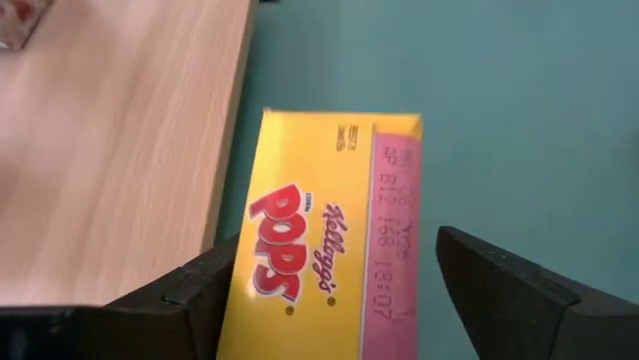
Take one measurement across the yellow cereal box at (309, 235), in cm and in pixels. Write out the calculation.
True span ≈ 4.0 cm
Edge pixels: (240, 234), (416, 238)
Span in pixels = sqrt((416 - 240)^2 + (238 - 234)^2) = 176 px
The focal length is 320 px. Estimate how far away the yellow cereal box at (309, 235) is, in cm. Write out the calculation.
Distance from the camera = focal length * true span / span in pixels = 320 * 4.0 / 176 = 7.3 cm
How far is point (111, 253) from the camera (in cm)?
15.9
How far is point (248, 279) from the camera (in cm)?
6.9
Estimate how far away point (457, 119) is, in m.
0.214
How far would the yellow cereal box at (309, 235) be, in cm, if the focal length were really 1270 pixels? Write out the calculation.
Distance from the camera = focal length * true span / span in pixels = 1270 * 4.0 / 176 = 28.9 cm
